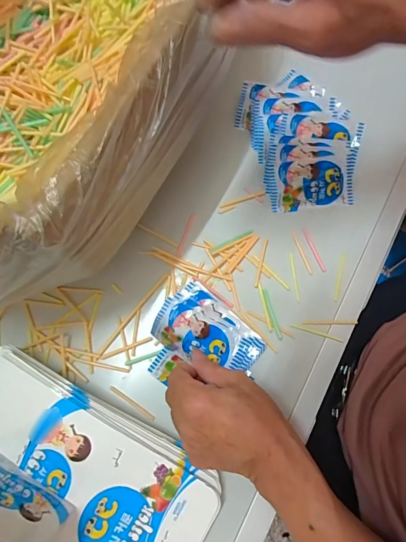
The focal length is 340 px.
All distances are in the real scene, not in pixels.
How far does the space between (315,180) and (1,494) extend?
445mm

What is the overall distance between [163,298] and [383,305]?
0.281 meters

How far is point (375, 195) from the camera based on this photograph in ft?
1.486

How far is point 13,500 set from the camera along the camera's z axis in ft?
0.880

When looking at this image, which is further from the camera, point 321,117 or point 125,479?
point 321,117

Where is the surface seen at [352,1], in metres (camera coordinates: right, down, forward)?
(0.084, -0.153, 0.192)

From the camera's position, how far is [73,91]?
1.131 feet

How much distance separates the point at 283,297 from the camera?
407mm

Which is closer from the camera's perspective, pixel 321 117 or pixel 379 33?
pixel 379 33

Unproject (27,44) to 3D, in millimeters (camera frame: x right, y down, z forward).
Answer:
(-188, -242, 362)

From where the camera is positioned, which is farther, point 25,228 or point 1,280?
point 1,280

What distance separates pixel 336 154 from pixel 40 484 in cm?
47.6

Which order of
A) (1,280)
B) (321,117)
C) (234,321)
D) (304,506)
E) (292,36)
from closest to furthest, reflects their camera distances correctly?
(292,36) < (1,280) < (304,506) < (234,321) < (321,117)

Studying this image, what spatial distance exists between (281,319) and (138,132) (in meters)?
0.259

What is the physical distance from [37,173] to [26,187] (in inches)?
0.49

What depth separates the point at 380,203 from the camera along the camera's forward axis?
1.491 feet

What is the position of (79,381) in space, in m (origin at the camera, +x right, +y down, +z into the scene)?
(-0.139, 0.124, 0.383)

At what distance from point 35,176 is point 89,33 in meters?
0.220

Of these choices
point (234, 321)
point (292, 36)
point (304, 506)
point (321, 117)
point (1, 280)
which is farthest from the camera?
point (321, 117)

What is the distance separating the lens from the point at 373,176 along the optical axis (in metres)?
0.451

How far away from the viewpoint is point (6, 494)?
0.883ft

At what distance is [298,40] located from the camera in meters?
0.207

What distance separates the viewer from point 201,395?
0.297m
